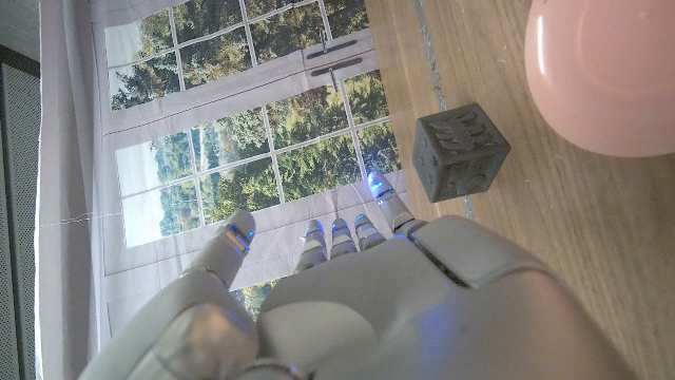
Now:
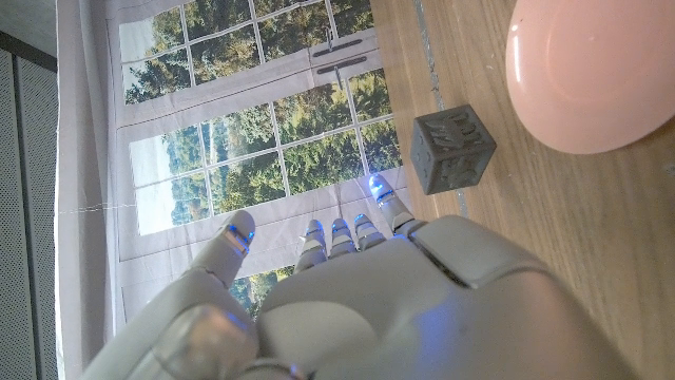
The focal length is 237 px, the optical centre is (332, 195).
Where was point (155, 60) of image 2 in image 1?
[143, 64]
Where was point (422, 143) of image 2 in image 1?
[426, 145]
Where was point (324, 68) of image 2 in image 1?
[318, 69]
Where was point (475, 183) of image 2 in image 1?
[485, 188]
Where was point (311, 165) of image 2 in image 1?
[307, 170]
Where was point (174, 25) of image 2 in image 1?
[162, 28]
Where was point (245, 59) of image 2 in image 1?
[236, 62]
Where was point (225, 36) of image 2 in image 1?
[215, 39]
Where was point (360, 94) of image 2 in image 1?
[356, 96]
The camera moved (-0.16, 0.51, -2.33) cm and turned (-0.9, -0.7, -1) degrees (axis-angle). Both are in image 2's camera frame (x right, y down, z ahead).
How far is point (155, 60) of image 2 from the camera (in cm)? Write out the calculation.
In image 1: (143, 64)
Lens distortion: small, but non-square pixels can throw off triangulation
Depth ≈ 64.6 cm
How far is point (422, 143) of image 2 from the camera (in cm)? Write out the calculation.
In image 1: (426, 145)
Lens distortion: small
Corrected for the turn = (426, 145) rotated by (0.9, 0.7, 1) degrees = (431, 143)
Shift in x = 431 − 422 = 9 px, too small to triangulate
Depth ≈ 22.8 cm
